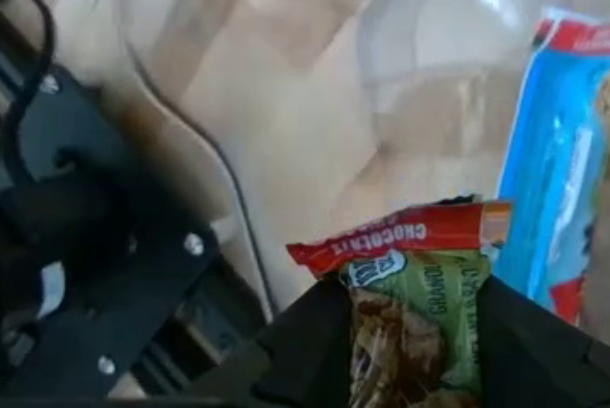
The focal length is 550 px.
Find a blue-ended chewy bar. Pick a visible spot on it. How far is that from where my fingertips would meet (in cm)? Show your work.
Where the fingertips would meet: at (411, 298), depth ≈ 11.0 cm
Blue-ended chewy bar: at (578, 93), depth ≈ 16.9 cm
Forward = object depth - fingertip depth = 16.9 - 11.0 = 5.9 cm
Right of the fingertips ≈ 5.7 cm
Down from the fingertips ≈ -5.2 cm
Distance = √(forward² + right² + down²) = √(5.9² + 5.7² + (-5.2)²) = 9.7 cm
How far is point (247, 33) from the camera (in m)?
0.240
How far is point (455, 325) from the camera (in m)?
0.092
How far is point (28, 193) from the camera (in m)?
0.226
